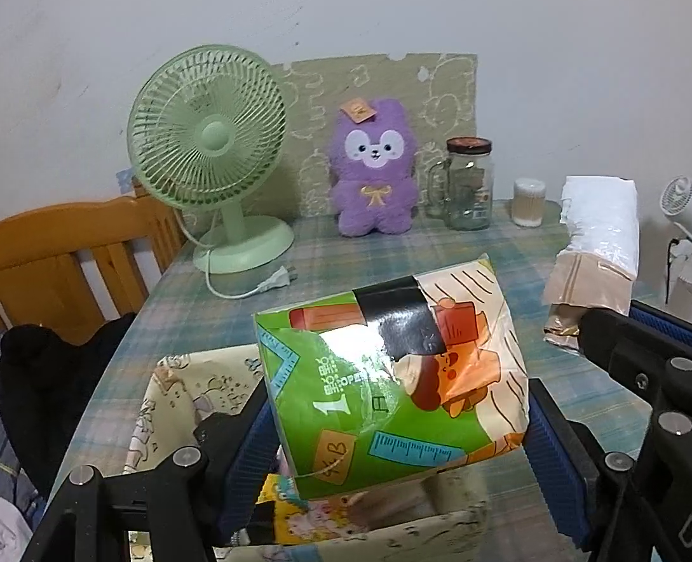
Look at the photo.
The distance between the lens and point 149,298 is 0.536 metres.
Seen from the camera, point 194,495 lies at a depth of 0.070 metres.
Point 620,344 lies at roughly 0.091 metres from the camera.
Seen from the camera, point 614,448 lies at a depth of 0.245 metres.
Point 260,39 sits 0.547 metres from the camera.
The straight-line distance between point 391,472 and point 620,344 is 0.074 metres.
